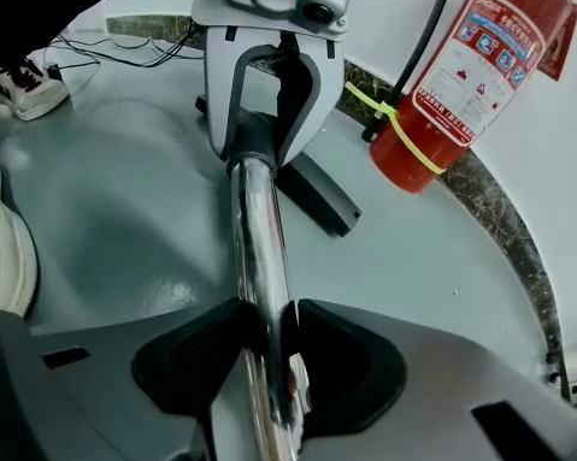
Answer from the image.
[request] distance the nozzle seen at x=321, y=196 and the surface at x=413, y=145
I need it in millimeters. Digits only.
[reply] 190
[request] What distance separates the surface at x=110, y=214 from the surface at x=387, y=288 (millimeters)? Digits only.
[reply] 316
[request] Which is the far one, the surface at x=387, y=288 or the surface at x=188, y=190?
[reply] surface at x=387, y=288
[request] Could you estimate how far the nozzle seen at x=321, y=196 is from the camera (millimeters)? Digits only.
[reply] 181
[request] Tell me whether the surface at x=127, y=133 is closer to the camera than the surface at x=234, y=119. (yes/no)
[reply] no
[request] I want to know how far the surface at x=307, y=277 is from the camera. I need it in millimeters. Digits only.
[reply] 180
